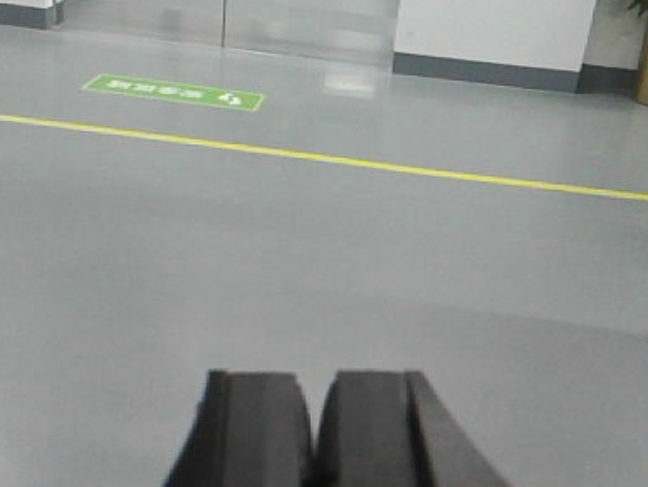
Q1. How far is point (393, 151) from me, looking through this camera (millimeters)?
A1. Approx. 3074 millimeters.

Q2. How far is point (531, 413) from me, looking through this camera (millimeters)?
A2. Approx. 1692 millimeters.

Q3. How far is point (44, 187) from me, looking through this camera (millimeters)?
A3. Approx. 2479 millimeters.

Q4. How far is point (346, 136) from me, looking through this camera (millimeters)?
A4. Approx. 3184 millimeters.

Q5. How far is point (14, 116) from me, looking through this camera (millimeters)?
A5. Approx. 3045 millimeters.

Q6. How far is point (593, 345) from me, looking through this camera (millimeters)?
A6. Approx. 1960 millimeters.

